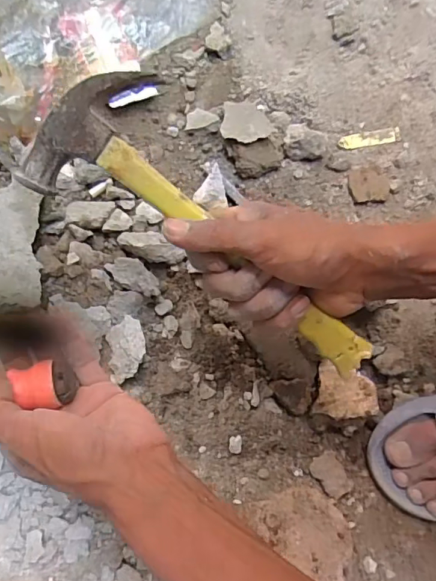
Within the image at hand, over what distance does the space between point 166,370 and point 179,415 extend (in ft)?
0.138

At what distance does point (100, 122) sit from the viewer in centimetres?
30.5

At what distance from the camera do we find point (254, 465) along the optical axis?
1.369ft

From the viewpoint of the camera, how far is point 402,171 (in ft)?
1.616

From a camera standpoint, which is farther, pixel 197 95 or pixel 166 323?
pixel 197 95

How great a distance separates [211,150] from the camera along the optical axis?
48.4cm

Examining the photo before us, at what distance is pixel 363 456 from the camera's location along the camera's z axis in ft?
1.434

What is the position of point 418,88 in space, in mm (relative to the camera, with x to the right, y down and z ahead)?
(207, -210, 513)

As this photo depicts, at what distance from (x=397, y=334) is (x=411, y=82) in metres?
0.264

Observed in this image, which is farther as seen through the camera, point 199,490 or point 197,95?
point 197,95

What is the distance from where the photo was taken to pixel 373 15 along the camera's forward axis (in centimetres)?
51.7

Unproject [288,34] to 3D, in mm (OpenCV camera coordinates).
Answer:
(73, -273, 516)

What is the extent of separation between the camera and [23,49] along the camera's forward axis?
0.449m

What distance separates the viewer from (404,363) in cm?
46.1

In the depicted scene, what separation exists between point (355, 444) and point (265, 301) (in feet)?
0.661

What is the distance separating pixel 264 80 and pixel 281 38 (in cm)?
5.1

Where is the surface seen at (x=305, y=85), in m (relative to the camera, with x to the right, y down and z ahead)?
(0.089, -0.214, 0.504)

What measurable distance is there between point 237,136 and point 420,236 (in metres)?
0.223

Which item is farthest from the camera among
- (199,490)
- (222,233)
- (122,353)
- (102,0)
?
(102,0)

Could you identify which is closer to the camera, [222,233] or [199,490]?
[199,490]

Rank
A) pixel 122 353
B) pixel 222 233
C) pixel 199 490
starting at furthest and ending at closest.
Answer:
pixel 122 353, pixel 222 233, pixel 199 490

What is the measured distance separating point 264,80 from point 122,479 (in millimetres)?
426

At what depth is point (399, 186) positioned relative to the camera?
1.604ft
